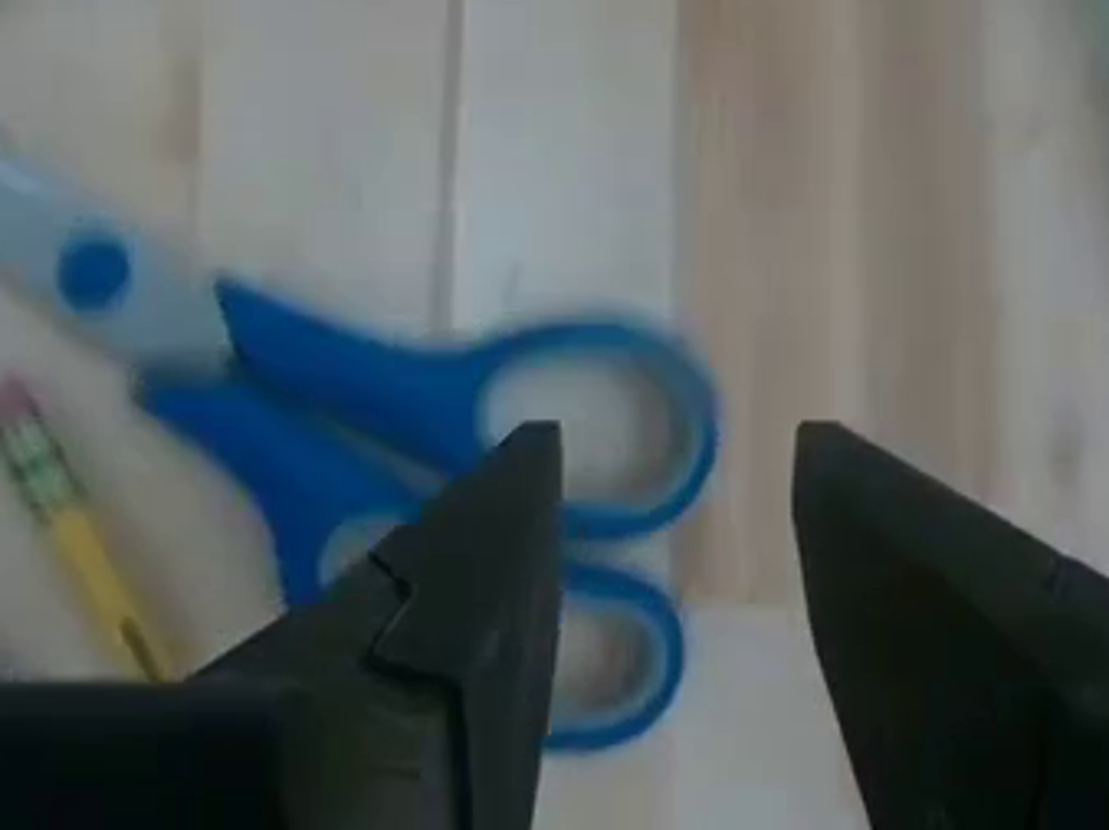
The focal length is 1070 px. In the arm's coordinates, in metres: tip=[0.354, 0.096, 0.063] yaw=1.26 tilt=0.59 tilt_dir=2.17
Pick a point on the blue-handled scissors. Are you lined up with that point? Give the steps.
Blue-handled scissors: at (388, 385)
Spot straight below the gripper: (460, 432)
Gap right in the picture ≈ -0.014 m
Gap up in the picture ≈ 0.008 m
Picture right, in the arm's axes = (cos(yaw), sin(yaw)) = (cos(1.26), sin(1.26)) = (0.306, 0.952)
Picture up, in the arm's axes = (-sin(yaw), cos(yaw)) = (-0.952, 0.306)
Move = gap right * picture right + gap up * picture up = -0.014 * (0.306, 0.952) + 0.008 * (-0.952, 0.306) = (-0.012, -0.011) m
Target = tip + move = (0.354, 0.096) + (-0.012, -0.011) = (0.342, 0.085) m
Distance to move = sqrt((-0.012)^2 + (-0.011)^2) = 0.016 m
Lined up (within 0.02 m)? 0.016 < 0.02, so yes
